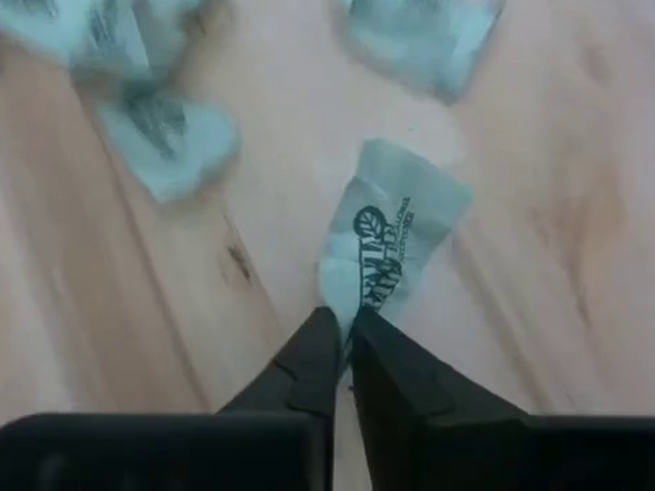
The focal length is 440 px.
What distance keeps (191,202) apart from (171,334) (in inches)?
1.59

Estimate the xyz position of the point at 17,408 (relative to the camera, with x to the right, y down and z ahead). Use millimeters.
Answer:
(-91, 48, 123)

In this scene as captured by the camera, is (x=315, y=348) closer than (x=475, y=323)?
Yes

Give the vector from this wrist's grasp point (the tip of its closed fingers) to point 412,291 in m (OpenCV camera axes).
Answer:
(0.021, -0.006, 0.020)

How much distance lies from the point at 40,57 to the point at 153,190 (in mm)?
67

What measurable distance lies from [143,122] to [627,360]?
6.23 inches

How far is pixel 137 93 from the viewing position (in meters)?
0.142

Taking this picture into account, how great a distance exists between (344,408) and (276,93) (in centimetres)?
9.8

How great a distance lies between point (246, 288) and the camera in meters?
0.130

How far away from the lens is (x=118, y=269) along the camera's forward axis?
0.131 meters

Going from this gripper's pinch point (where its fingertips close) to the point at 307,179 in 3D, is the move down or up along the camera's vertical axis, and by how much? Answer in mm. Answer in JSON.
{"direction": "up", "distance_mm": 39}

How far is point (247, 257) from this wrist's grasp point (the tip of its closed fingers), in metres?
0.038

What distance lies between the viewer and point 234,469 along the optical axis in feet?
0.113

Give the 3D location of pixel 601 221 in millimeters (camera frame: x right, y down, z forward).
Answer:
(79, -7, 133)

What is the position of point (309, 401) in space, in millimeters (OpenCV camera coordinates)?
(-3, 22, 62)

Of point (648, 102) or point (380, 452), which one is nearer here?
point (380, 452)

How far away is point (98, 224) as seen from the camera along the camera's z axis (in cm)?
13.4

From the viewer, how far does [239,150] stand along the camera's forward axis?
0.454 feet

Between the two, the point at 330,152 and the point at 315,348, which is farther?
the point at 330,152

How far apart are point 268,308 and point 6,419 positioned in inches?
3.27

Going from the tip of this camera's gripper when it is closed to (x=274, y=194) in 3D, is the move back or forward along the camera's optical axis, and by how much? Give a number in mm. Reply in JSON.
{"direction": "forward", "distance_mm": 26}

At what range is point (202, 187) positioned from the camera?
0.136 meters

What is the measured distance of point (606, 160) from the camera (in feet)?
0.448

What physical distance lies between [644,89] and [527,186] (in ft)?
0.160

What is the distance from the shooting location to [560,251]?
0.131 m
